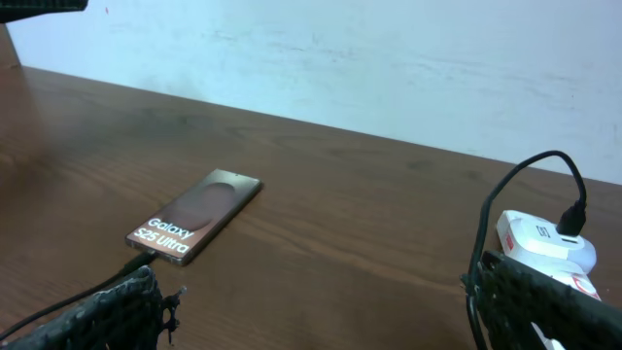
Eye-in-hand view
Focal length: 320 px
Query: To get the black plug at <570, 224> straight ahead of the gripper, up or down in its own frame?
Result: down
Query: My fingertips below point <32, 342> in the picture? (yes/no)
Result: No
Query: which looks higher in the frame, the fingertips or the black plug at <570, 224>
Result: The black plug at <570, 224>
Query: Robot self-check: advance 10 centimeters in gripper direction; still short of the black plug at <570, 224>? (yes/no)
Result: Yes
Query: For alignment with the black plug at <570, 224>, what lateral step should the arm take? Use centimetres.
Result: 24.4 to the right
